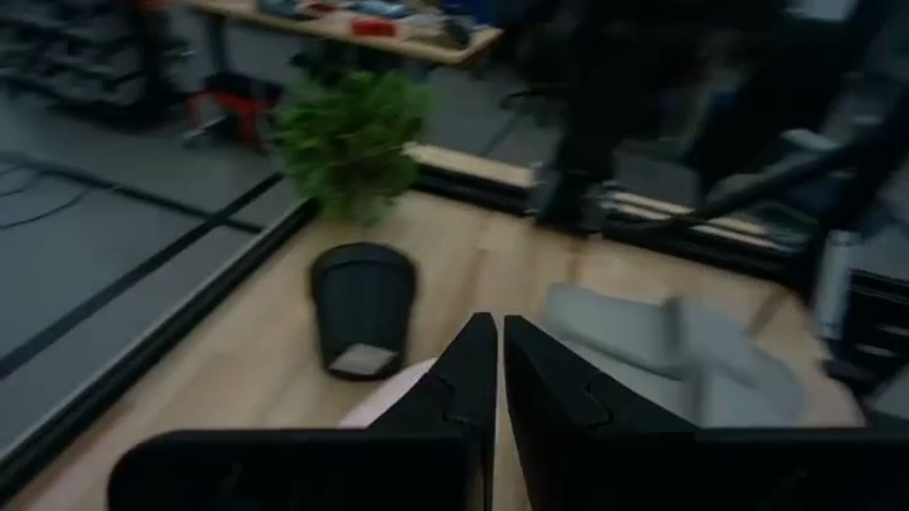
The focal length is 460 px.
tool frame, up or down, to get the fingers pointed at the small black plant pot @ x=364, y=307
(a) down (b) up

a

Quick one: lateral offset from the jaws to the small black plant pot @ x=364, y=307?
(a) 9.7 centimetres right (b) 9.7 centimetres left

b

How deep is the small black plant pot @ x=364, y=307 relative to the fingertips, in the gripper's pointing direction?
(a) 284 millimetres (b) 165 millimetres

a

